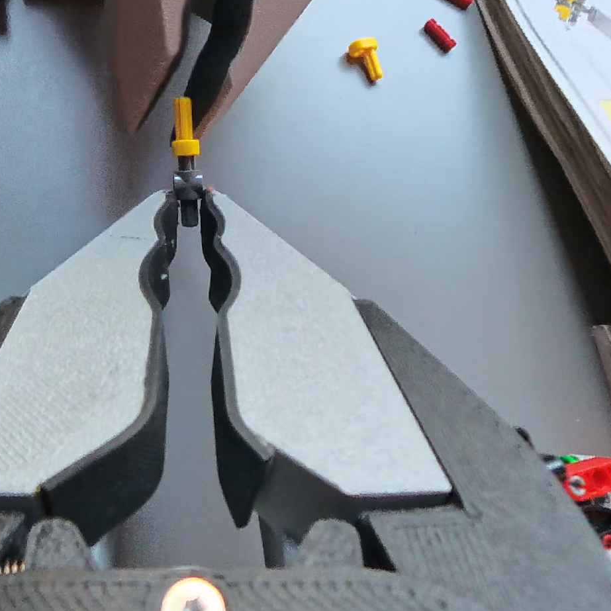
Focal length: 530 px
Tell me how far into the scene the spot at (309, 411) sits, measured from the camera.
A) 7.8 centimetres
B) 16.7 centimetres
A
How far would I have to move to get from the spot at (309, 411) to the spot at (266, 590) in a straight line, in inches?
1.1 inches.
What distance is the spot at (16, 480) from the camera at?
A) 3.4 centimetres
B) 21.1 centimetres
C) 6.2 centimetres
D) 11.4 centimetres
C
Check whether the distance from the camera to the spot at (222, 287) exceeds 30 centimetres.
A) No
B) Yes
A
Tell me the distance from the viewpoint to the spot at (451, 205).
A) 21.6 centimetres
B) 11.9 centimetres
A
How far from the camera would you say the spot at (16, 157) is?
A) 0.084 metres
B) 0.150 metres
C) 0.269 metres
B
